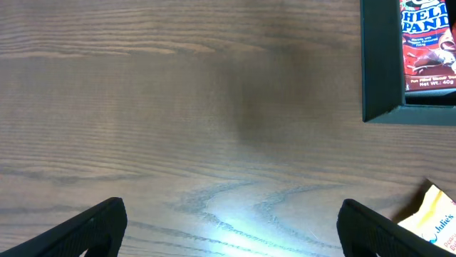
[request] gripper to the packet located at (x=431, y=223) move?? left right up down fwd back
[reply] 8.6 in right, then 5.1 in down, then 4.2 in forward.
